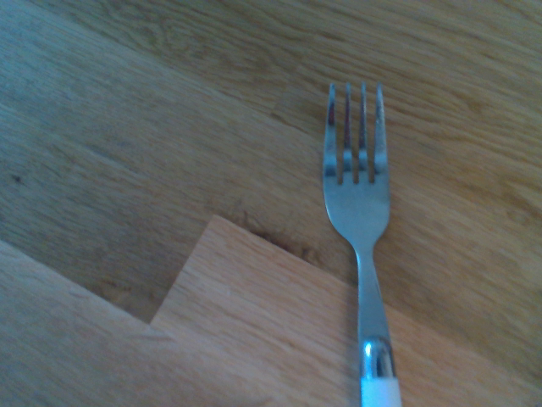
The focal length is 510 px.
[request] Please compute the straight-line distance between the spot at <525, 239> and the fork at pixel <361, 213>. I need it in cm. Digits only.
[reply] 6.5
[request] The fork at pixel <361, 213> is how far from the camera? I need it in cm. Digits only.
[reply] 20.5
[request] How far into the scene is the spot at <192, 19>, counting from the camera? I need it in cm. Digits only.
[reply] 23.7
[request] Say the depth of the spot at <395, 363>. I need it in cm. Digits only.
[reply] 19.0
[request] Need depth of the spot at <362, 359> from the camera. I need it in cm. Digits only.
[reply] 18.3
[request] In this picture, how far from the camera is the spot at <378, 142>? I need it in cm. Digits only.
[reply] 21.4
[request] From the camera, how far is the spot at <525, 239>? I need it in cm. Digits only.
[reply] 20.3
